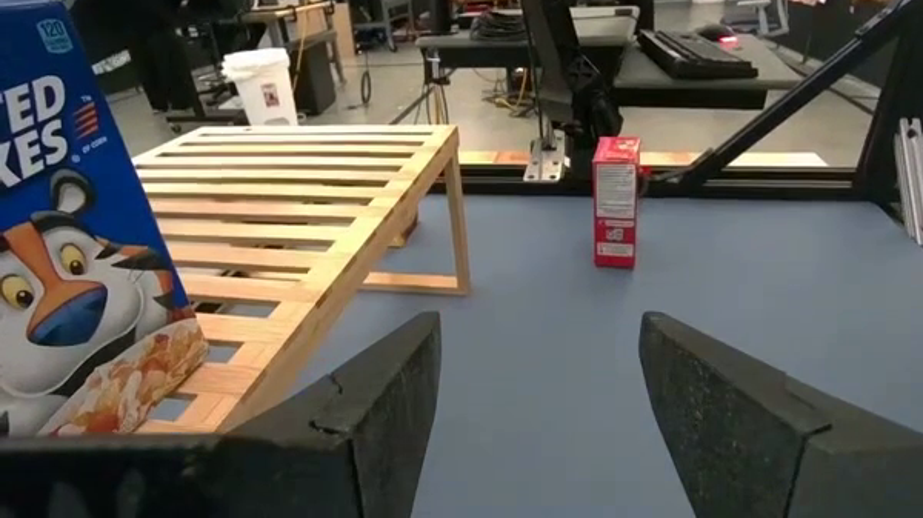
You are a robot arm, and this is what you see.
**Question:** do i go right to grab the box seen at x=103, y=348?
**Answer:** no

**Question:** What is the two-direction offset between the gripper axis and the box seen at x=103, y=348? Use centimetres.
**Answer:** left by 12.2 centimetres / down by 2.0 centimetres

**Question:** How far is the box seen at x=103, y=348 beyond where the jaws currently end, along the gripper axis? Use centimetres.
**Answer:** about 2.5 centimetres

